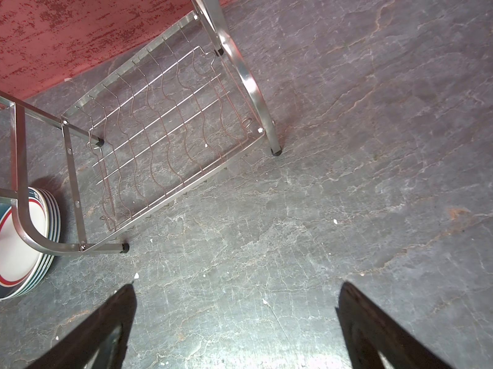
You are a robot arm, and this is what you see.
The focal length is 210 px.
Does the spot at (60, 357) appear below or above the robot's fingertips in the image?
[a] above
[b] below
b

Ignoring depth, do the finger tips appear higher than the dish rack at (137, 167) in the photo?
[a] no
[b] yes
a

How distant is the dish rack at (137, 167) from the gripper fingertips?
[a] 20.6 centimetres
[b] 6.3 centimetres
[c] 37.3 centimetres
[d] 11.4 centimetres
c

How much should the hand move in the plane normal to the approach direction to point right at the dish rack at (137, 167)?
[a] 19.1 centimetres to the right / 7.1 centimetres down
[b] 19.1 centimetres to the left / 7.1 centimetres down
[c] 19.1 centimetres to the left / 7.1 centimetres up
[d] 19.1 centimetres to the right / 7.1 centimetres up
b

